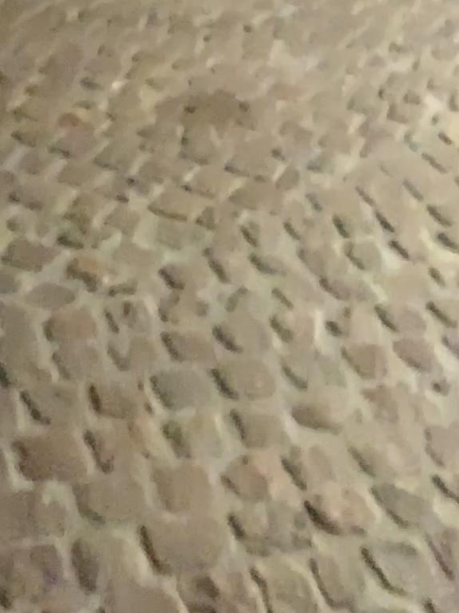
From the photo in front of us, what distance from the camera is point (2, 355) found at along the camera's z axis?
6.73 feet

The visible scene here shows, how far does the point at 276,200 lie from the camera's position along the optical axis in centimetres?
257

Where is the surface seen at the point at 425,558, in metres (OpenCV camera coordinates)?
(0.26, 0.34, 1.79)

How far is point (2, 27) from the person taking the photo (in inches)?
128

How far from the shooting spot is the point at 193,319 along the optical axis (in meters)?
2.19

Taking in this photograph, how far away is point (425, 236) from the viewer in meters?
2.51

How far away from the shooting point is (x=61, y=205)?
2.47m

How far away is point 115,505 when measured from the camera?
1.80m

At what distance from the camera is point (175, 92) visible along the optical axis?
298 cm

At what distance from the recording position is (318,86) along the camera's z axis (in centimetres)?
309

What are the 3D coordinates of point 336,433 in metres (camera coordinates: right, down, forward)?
(0.16, 0.19, 1.98)
